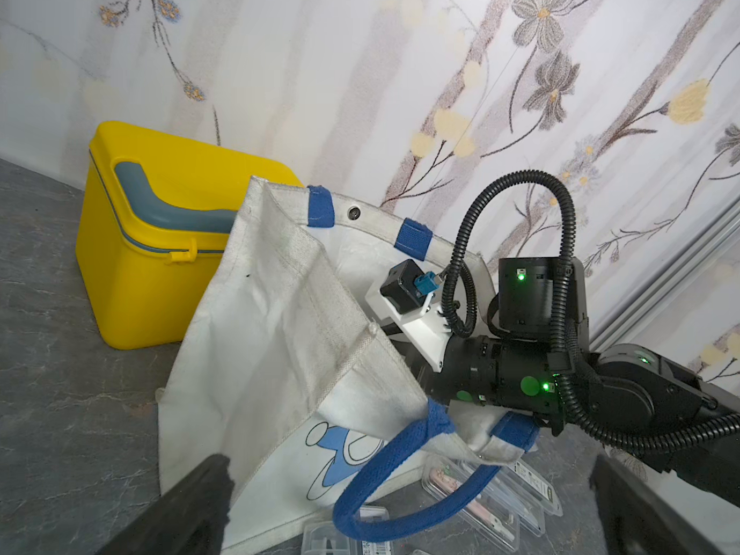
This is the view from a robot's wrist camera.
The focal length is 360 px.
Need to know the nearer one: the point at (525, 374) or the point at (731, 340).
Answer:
point at (525, 374)
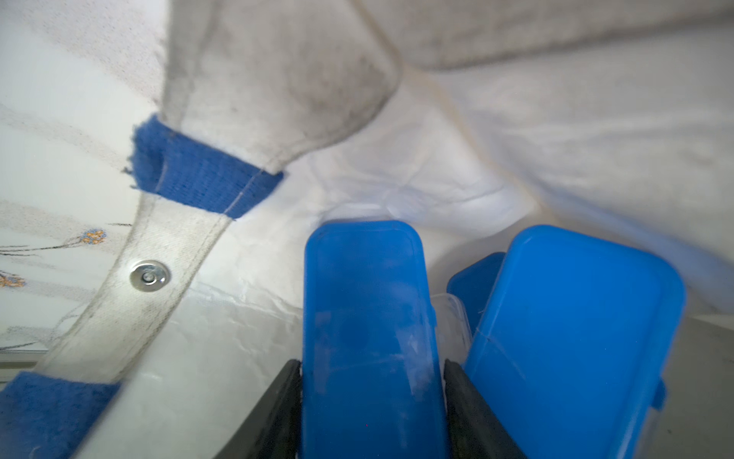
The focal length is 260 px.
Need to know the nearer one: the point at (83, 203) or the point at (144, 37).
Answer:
point at (144, 37)
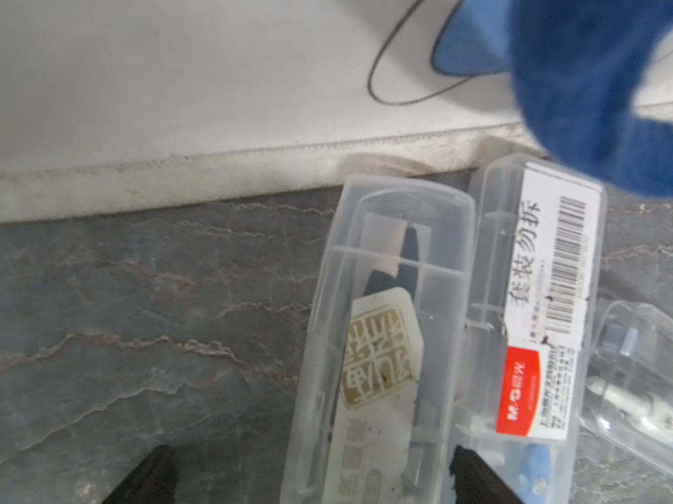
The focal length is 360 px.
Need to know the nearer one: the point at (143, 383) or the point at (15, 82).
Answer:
point at (15, 82)
